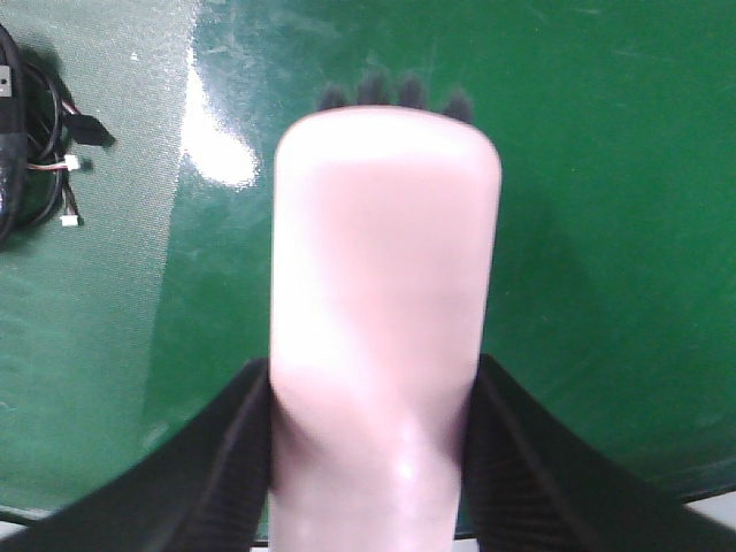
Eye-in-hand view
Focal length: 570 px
depth from camera for the point at <33, 84>
In cm, please. Tell me briefly. The point at <33, 84> is at a depth of 25.5 cm.
Give me the depth of the point at <63, 102>. In cm, please. Tell me briefly. From where the picture was taken, the point at <63, 102> is about 25.8 cm away.
Is the point at <599, 50> at less than 12 cm from the camera? Reply YES or NO. NO
